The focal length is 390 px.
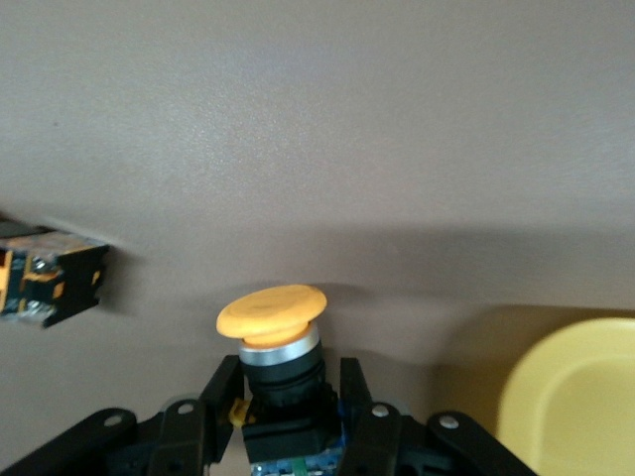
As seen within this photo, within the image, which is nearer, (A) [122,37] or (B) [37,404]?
(A) [122,37]

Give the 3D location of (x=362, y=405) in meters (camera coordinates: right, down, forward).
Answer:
(0.013, 0.052, 0.119)

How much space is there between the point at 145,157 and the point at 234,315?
0.09 meters

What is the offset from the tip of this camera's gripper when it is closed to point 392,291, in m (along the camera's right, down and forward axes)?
(0.042, -0.038, 0.001)

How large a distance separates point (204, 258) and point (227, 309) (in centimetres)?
3.8

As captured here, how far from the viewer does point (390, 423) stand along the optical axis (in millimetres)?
110

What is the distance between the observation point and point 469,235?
15.9 centimetres

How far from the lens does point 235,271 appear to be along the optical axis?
0.17 meters

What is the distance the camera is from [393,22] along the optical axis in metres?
0.15

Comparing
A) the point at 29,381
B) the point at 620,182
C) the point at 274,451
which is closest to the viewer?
the point at 274,451

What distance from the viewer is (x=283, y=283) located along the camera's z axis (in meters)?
0.17

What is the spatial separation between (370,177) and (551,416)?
12.9 cm

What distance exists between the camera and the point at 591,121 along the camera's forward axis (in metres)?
0.15

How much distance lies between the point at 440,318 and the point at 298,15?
0.457ft

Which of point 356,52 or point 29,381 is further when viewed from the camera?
point 29,381

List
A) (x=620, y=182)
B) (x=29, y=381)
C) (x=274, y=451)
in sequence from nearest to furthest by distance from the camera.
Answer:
(x=274, y=451), (x=620, y=182), (x=29, y=381)

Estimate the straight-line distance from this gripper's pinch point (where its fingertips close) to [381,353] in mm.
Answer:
39

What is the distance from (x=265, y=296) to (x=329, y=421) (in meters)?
0.05

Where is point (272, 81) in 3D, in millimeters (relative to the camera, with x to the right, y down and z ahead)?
(-20, -66, 159)

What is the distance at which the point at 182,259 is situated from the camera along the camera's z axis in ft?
0.56

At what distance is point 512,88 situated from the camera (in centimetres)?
15.2

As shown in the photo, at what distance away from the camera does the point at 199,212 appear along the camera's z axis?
16.8cm

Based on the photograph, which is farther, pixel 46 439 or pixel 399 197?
pixel 46 439

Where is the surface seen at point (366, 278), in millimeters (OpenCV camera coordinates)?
(20, 17, 165)

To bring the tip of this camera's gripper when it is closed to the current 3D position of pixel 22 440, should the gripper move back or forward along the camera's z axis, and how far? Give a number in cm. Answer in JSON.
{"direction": "forward", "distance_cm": 2.5}

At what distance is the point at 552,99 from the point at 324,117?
0.09 metres

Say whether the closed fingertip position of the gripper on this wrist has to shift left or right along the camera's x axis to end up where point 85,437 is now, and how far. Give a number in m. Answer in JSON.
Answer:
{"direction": "left", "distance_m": 0.052}
